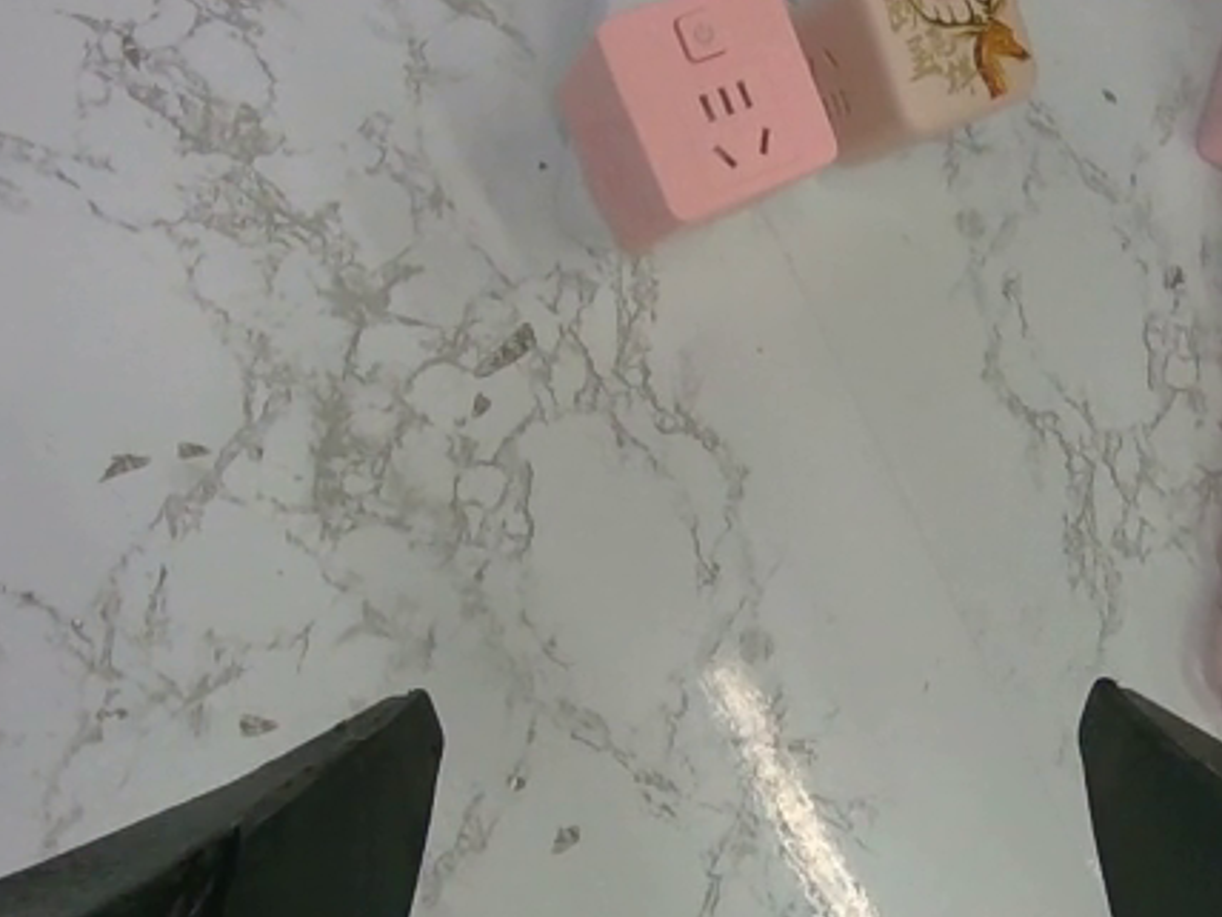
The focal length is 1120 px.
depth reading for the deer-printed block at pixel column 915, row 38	13.6 inches
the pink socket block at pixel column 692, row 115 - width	3.0 inches
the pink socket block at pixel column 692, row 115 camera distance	12.6 inches
